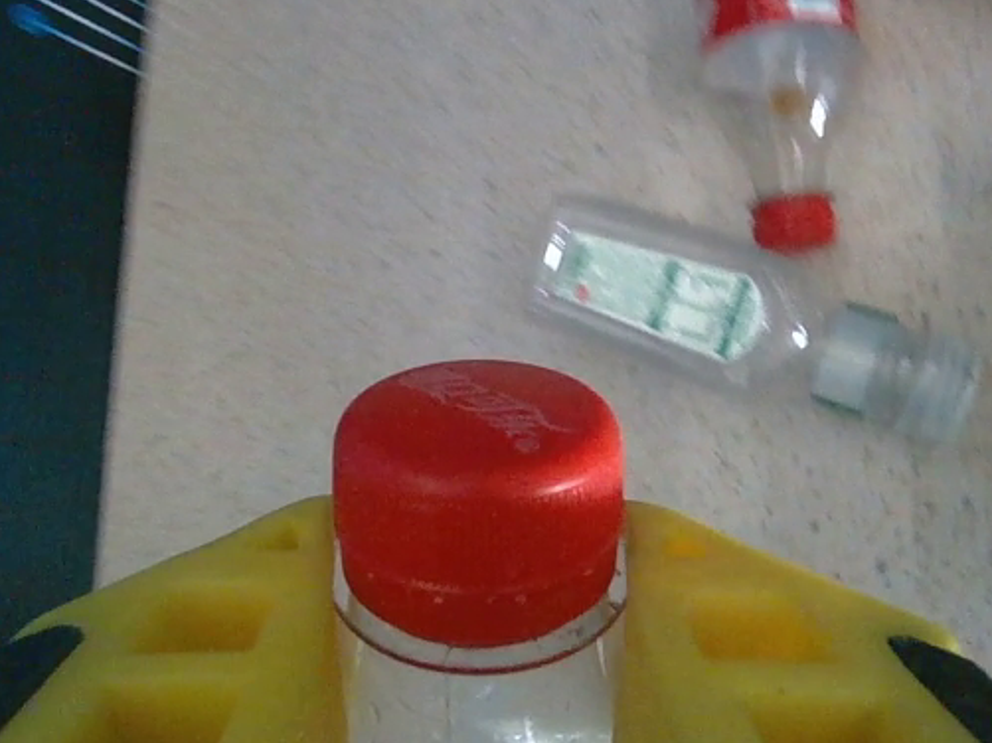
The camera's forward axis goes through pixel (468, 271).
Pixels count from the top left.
(1) What are the camera-frame x, y, z coordinates of the green label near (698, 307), in m? The axes are x right, y down, z forward.
Solution: [0.085, 0.013, 0.283]
